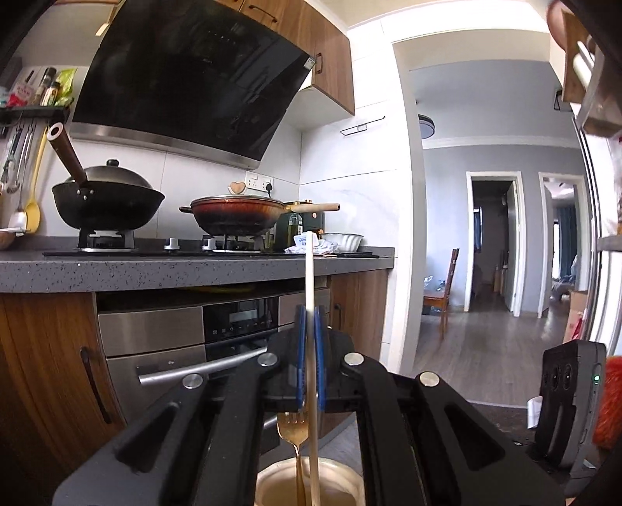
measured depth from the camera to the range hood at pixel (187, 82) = 62.4 centimeters
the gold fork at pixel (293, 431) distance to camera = 14.5 centimeters
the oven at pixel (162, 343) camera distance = 33.9 centimeters
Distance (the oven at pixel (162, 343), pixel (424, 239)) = 115.6 centimeters
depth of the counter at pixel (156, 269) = 31.1 centimeters
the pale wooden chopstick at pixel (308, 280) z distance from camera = 14.4 centimeters
